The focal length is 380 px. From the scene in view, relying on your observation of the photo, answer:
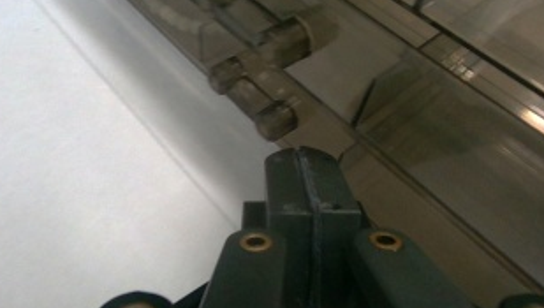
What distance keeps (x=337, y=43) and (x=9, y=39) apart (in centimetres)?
14.3

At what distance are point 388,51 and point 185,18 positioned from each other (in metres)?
0.087

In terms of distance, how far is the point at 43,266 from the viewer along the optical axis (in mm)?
108

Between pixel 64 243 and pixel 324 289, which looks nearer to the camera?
pixel 324 289

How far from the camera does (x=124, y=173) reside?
12.6 cm

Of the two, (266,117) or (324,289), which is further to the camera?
(266,117)

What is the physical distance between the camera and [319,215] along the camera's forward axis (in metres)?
0.073

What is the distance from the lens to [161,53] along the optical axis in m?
0.159

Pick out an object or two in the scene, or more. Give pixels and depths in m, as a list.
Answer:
- latch [256,22]: 0.100 m

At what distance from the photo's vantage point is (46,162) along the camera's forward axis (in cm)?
12.6

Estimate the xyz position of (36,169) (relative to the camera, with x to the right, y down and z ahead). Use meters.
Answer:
(-0.078, 0.005, 0.124)

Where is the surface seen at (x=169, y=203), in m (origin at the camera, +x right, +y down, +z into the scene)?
(-0.033, 0.016, 0.122)

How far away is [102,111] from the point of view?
140 mm

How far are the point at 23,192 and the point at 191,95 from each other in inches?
2.60

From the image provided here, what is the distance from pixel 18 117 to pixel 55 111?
13mm

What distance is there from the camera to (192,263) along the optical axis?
112 millimetres

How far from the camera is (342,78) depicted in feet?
0.306

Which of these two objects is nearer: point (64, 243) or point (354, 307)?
point (354, 307)
